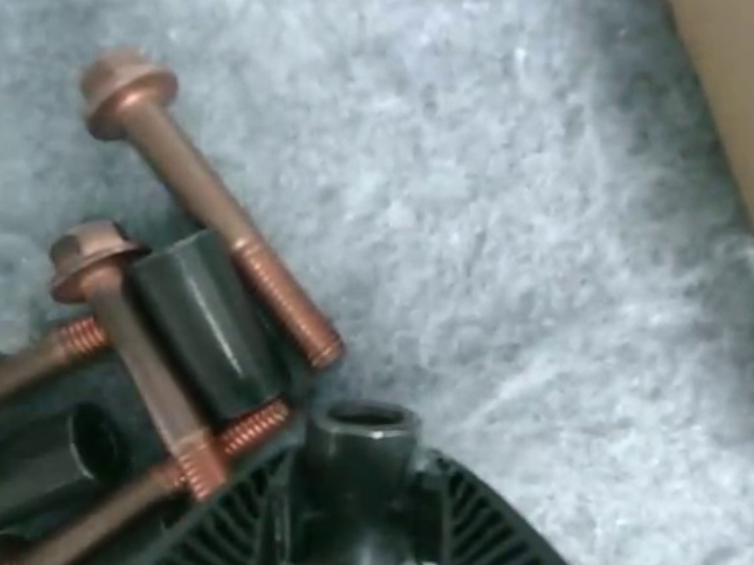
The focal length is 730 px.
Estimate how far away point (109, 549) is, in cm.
14.3
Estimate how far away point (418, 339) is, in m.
0.148
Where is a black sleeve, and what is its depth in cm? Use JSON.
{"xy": [209, 342], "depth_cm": 13.4}
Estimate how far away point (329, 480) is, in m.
0.112
